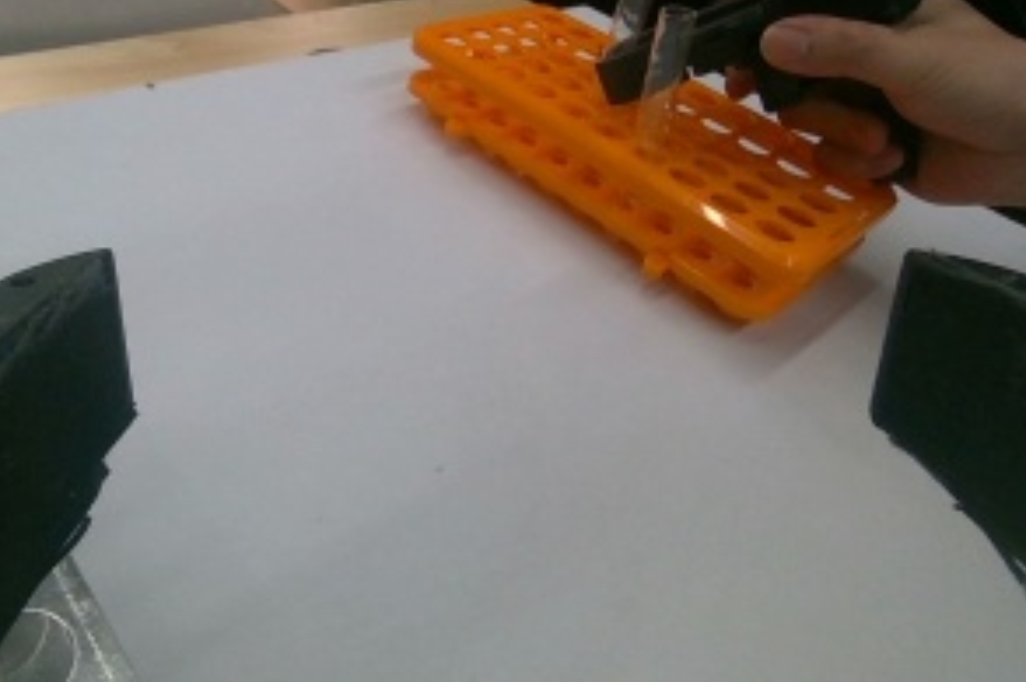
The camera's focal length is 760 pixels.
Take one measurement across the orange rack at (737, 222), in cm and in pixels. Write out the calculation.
Actual size ≈ 24.1 cm
Edges: (421, 32), (828, 265)
Apparent size = sqrt((828 - 421)^2 + (265 - 32)^2) = 469 px
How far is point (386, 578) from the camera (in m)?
0.226
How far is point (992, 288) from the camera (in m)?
0.078
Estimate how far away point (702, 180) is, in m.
0.350
